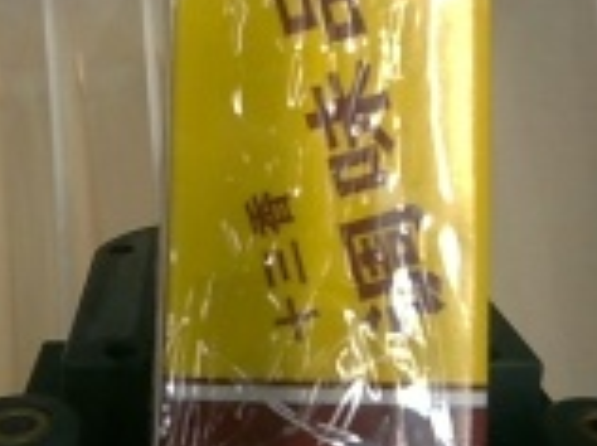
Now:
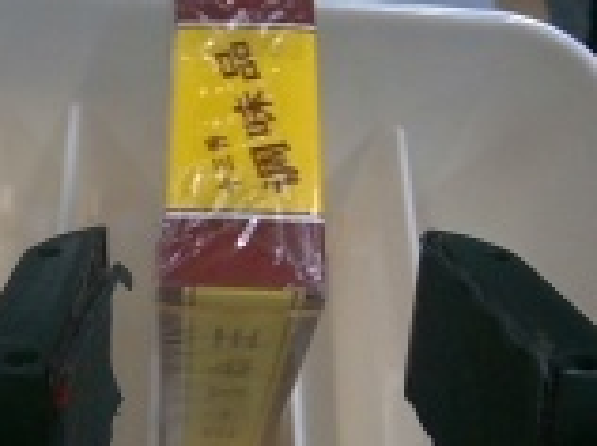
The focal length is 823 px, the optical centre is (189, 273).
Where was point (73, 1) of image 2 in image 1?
out of view
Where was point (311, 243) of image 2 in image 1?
moved
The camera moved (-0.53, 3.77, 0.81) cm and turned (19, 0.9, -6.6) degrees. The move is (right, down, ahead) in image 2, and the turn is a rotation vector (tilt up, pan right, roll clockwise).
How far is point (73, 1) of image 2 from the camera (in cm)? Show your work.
Same point in image 1: out of view, so can't triangulate
Estimated depth ≈ 18.2 cm
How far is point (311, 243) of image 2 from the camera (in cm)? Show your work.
Same point in image 1: it moved, so can't triangulate
Estimated depth ≈ 11.3 cm
